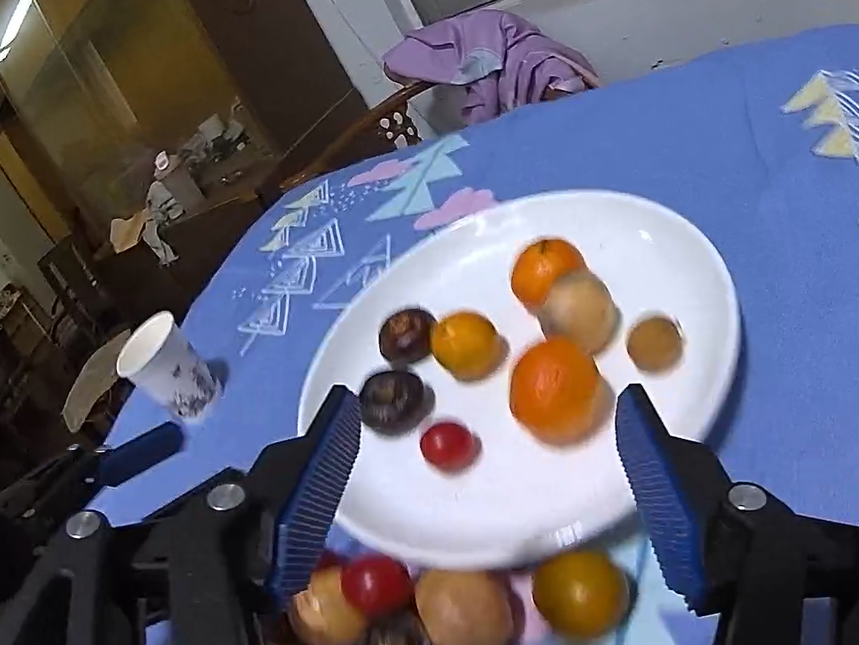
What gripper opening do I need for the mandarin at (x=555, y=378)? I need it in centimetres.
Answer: 4.7 centimetres
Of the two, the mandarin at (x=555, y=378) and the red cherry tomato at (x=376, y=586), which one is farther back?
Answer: the mandarin
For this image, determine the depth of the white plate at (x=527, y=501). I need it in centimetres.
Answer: 22.6 centimetres
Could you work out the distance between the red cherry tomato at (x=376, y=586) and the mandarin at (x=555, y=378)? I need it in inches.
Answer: 4.7 inches
